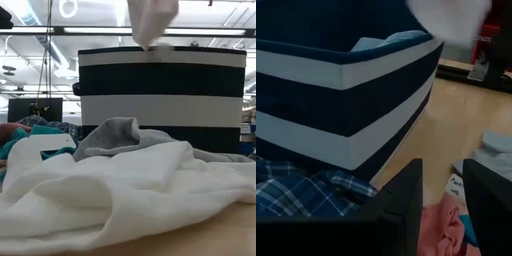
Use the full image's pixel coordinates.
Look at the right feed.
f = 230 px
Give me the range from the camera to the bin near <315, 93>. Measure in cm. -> It's 24.7 centimeters away.
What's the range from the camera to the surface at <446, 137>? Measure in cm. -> Its depth is about 50.7 centimeters.
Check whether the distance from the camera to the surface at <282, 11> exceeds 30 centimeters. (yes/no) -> yes
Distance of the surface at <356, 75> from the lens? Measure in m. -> The depth is 0.231 meters.
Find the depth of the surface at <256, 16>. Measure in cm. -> Roughly 37.8 centimeters from the viewpoint.
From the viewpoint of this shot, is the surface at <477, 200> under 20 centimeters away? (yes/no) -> yes
